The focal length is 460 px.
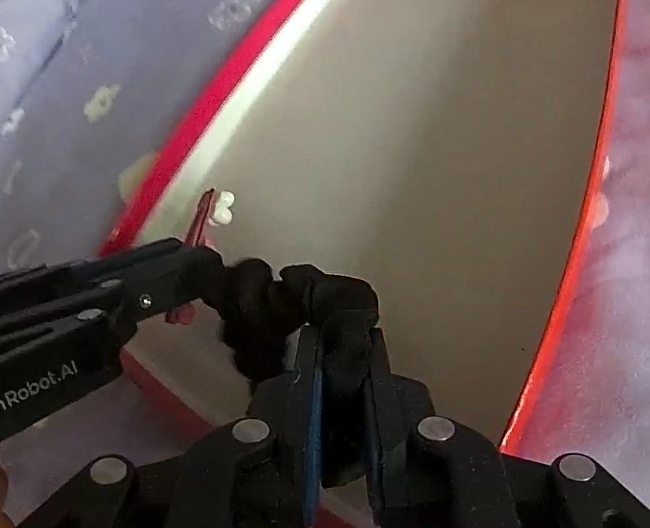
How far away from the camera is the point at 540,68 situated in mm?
169

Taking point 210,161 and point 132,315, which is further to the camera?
point 210,161

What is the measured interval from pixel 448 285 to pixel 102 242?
0.216m

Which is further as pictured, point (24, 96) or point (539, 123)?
point (24, 96)

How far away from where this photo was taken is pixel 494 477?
0.212 ft

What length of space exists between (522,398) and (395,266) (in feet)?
0.259

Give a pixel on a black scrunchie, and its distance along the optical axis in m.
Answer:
(281, 306), 0.140 m

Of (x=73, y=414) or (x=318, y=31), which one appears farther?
(x=318, y=31)

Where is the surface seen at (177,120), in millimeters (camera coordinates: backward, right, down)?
(-288, -99, -94)

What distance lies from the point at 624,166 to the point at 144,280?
170mm

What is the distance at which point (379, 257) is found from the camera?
0.563 ft

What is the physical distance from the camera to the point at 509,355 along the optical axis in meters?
0.128

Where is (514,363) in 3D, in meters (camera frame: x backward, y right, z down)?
(-0.126, 0.055, 0.030)

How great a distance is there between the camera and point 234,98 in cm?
26.3

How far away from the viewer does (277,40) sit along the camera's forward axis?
0.272 m

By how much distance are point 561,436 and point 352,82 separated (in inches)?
7.57

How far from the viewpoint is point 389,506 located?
0.066 m

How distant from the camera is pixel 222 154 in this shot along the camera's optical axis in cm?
26.0
